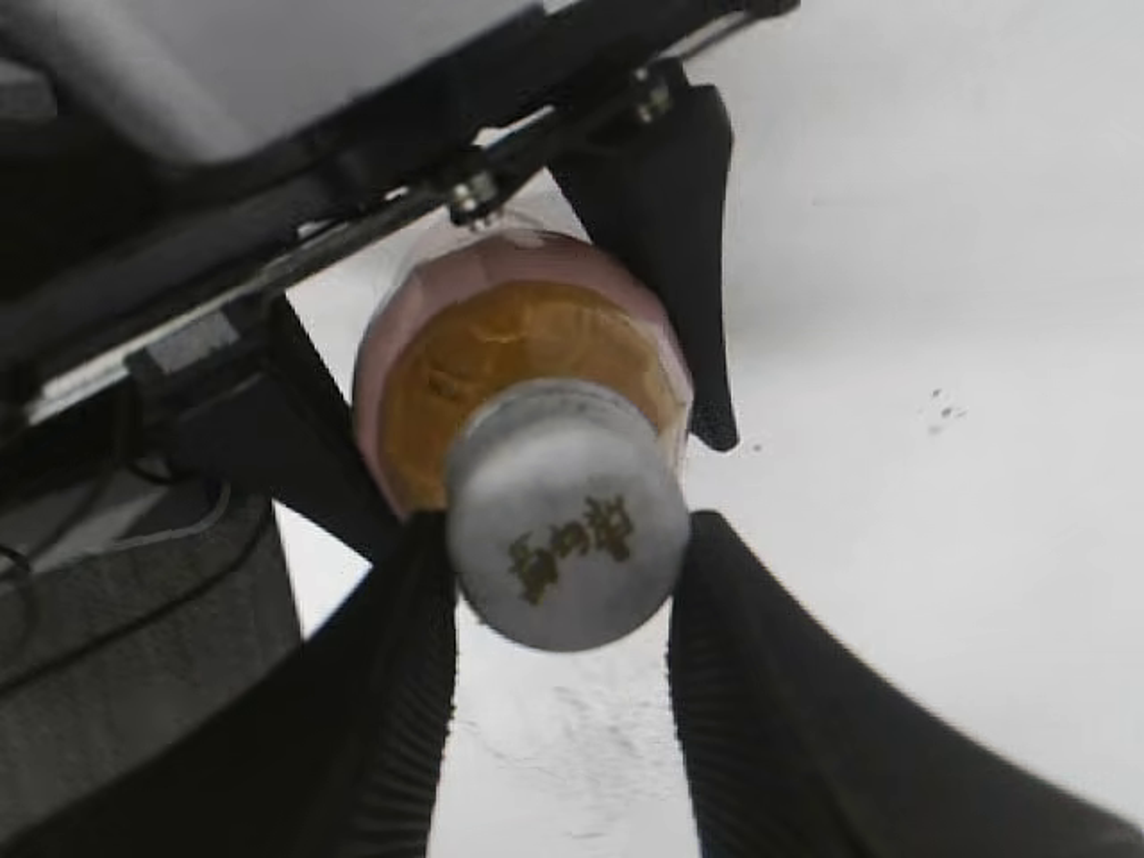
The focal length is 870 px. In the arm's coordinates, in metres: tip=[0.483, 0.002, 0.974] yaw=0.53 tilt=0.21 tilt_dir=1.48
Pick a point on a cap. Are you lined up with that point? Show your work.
Cap: pixel (567, 515)
Going straight down, the gripper lands at: (567, 580)
Error right in the picture ≈ -0.003 m
Error up in the picture ≈ 0.018 m
Picture right, in the arm's axes = (cos(yaw), sin(yaw)) = (cos(0.53), sin(0.53)) = (0.863, 0.506)
Picture up, in the arm's axes = (-sin(yaw), cos(yaw)) = (-0.506, 0.863)
Move = error right · picture right + error up · picture up = -0.003 · (0.863, 0.506) + 0.018 · (-0.506, 0.863) = (-0.012, 0.014) m
New position = tip + move = (0.483, 0.002) + (-0.012, 0.014) = (0.471, 0.016) m
Distance to move = √((-0.012)² + 0.014²) = 0.018 m
Lined up (within 0.02 m)? 0.018 < 0.02, so yes
